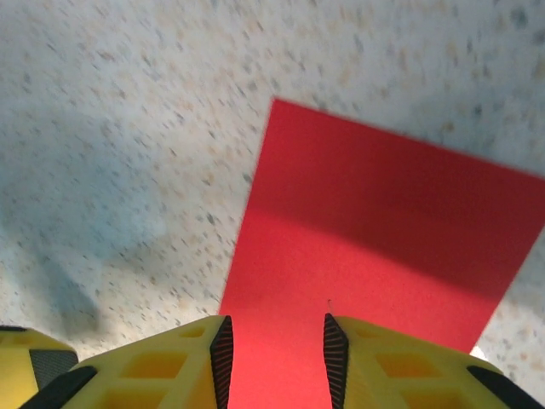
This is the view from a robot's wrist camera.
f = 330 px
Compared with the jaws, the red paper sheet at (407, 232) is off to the right.
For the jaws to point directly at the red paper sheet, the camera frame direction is up.
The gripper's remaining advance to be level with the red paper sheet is 30 mm.
